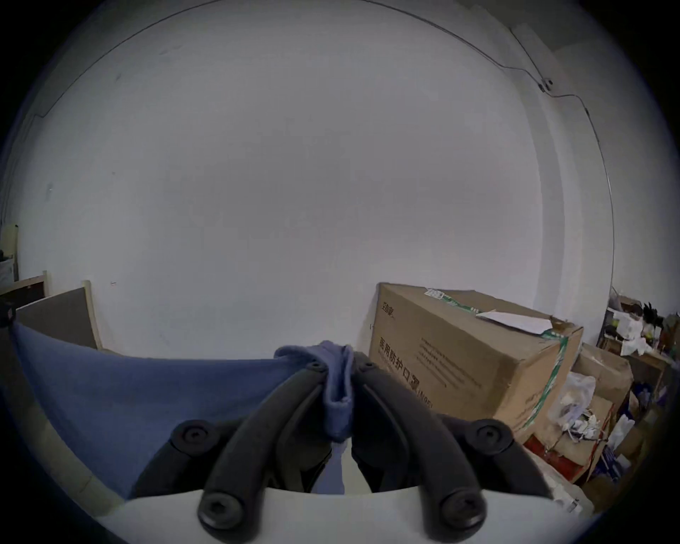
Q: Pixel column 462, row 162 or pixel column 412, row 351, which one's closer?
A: pixel column 412, row 351
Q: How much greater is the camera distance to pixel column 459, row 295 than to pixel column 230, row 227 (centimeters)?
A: about 11.1 cm
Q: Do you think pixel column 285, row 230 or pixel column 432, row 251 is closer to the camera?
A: pixel column 285, row 230
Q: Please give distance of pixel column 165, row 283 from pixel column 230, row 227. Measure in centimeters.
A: about 37.6 cm
